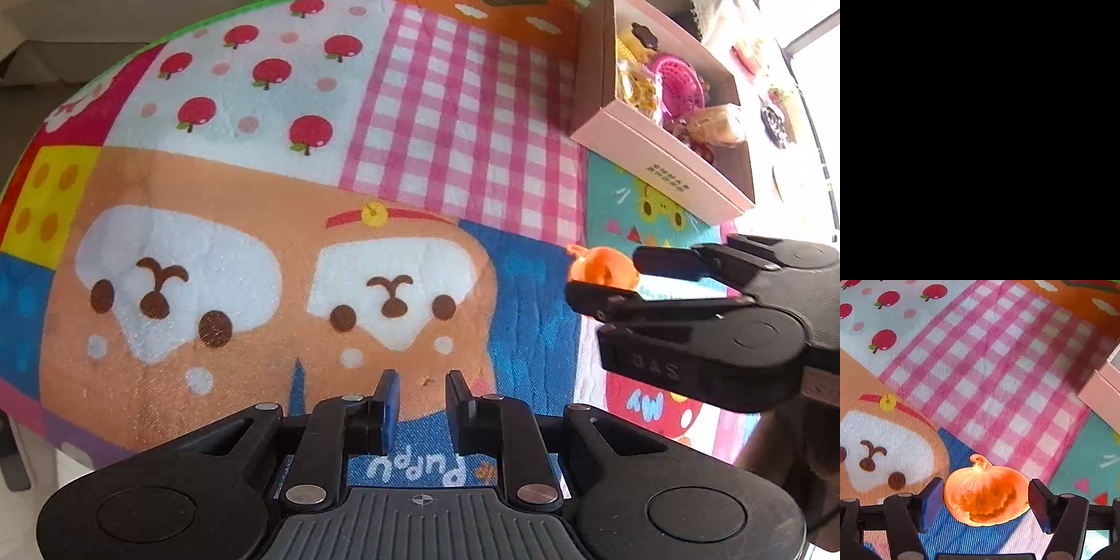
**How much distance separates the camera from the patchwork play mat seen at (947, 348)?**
9.5 in.

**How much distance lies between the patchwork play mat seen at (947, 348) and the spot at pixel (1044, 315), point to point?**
4.4 in.

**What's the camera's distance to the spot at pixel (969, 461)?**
8.3 in.

